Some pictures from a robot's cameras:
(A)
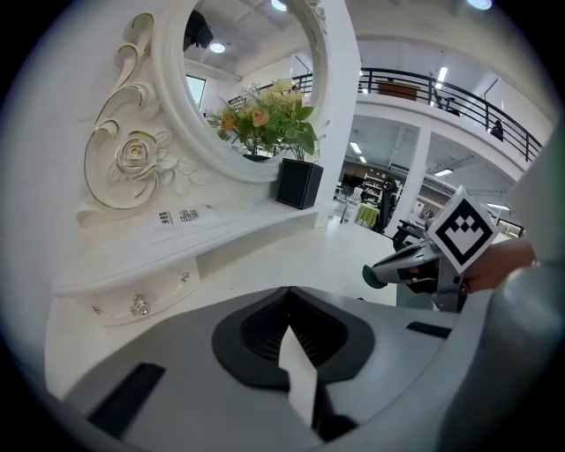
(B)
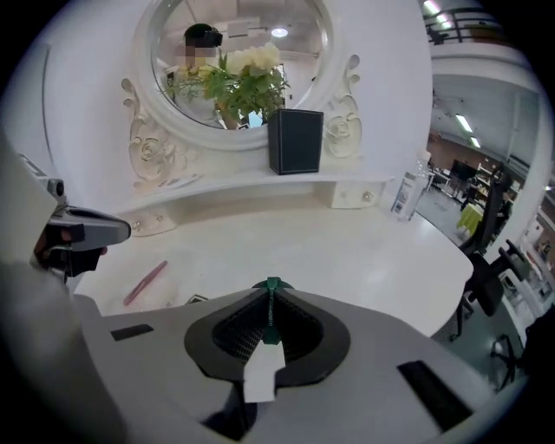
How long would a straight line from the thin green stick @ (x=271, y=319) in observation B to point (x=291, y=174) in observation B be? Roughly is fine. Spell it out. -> twenty-four centimetres
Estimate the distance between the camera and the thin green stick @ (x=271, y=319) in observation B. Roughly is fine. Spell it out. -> nine centimetres
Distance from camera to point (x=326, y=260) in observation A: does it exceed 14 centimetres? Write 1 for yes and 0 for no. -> 1
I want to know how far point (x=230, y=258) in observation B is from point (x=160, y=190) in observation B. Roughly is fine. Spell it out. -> twenty-two centimetres
